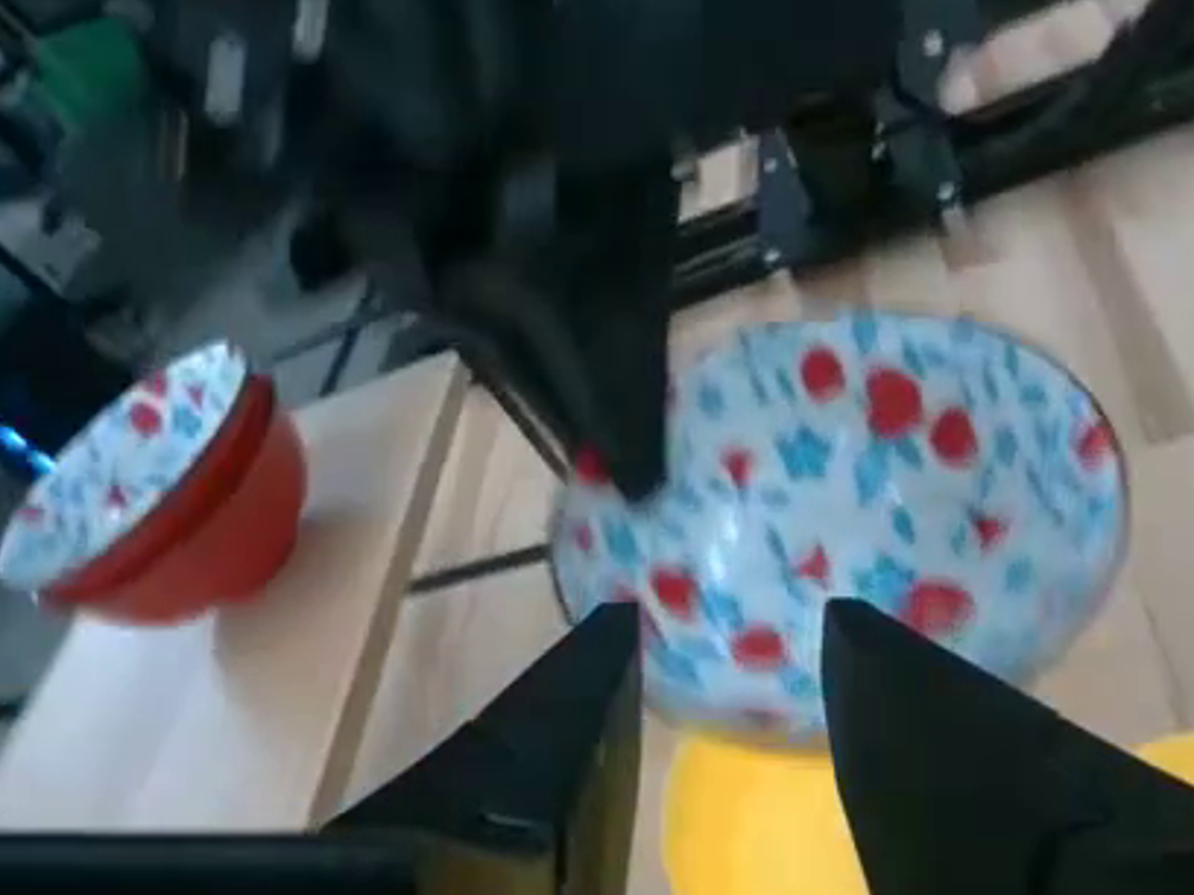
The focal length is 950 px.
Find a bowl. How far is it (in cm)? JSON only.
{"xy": [885, 504], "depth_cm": 23.3}
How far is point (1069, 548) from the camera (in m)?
0.187
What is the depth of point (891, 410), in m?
0.234
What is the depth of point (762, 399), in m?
0.243
